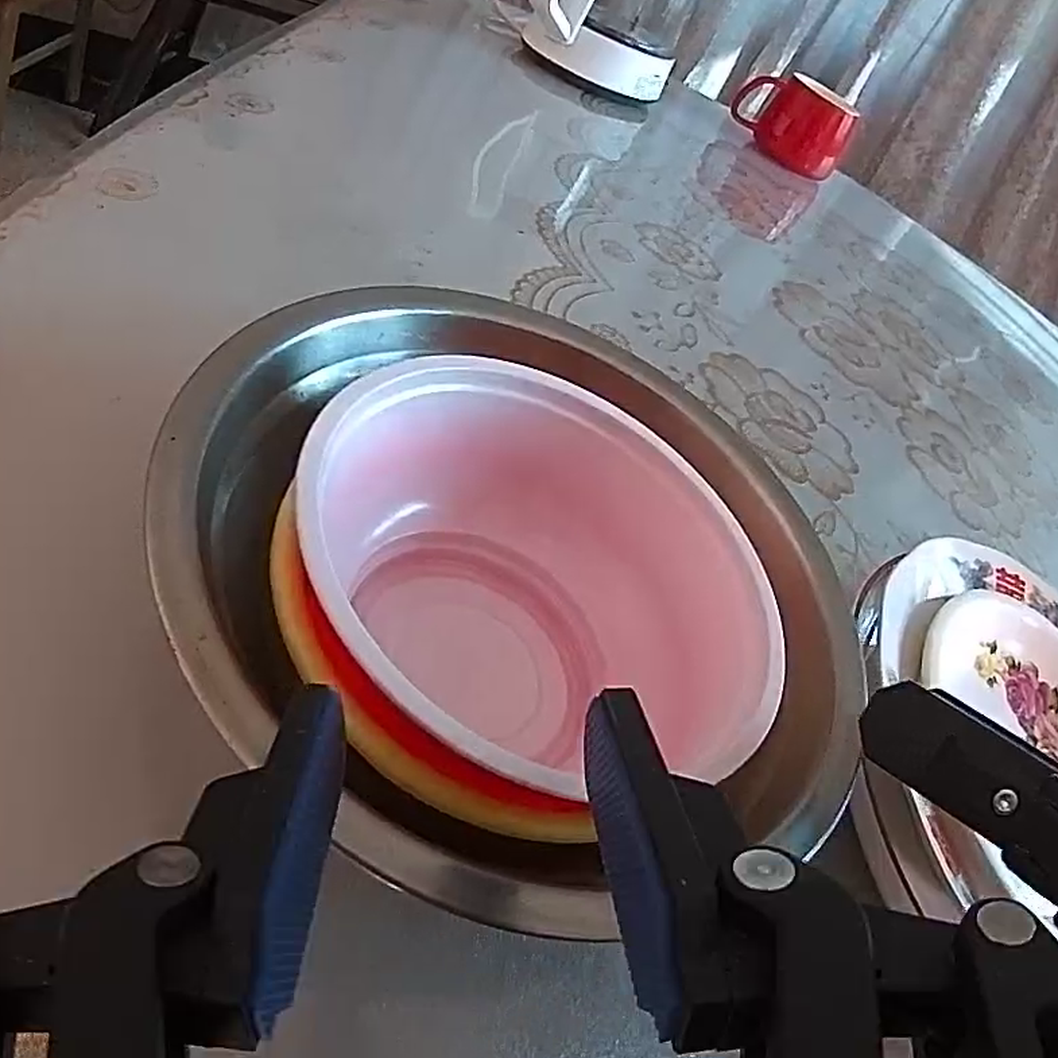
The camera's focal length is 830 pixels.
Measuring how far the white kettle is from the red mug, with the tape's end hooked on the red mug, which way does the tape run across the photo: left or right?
Left
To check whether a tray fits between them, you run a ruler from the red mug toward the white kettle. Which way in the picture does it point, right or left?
Left
